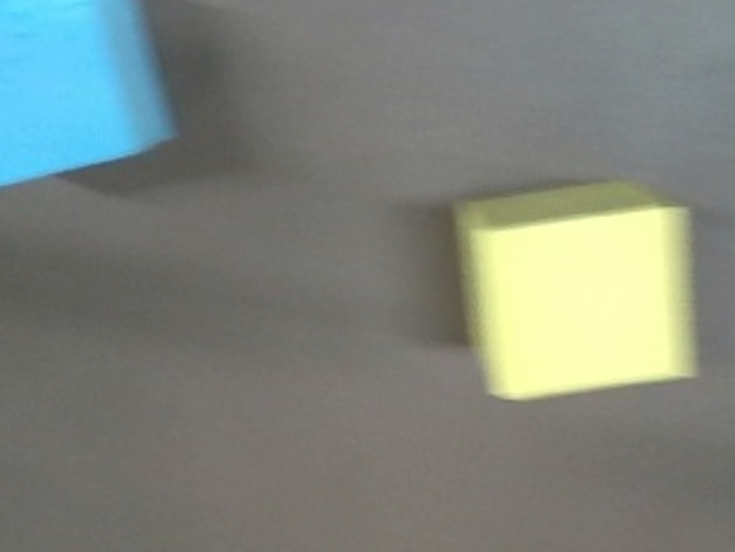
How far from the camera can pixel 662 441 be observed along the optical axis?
387 millimetres

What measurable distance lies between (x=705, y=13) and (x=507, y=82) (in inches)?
2.94

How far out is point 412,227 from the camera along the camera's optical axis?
0.364 meters

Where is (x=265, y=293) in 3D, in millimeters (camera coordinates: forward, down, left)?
(369, 7, 42)

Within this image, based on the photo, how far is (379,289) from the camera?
37.0 cm

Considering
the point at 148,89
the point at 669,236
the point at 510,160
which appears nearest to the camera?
the point at 669,236

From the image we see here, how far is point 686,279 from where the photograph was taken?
14.59 inches

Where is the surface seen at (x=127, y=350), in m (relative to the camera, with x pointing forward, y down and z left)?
(0.374, 0.031, 0.099)

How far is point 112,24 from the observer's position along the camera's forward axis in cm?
30.3

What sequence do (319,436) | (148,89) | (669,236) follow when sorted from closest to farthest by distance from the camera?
(669,236), (148,89), (319,436)

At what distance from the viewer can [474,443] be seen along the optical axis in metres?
0.386

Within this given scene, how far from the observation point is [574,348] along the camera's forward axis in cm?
31.6

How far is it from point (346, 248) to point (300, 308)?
0.100ft

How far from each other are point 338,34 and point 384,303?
106 mm

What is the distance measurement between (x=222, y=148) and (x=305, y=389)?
0.104 meters

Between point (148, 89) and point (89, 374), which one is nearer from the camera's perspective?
point (148, 89)

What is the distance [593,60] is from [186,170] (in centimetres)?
15.9

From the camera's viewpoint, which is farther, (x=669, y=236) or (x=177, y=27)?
(x=177, y=27)

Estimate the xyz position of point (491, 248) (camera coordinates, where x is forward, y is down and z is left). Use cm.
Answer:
(31.0, -0.9, -4.1)

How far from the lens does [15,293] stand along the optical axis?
0.367m

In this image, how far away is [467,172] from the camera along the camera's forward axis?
35.9cm

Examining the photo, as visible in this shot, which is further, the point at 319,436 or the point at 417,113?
the point at 319,436

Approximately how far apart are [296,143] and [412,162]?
4.5 cm
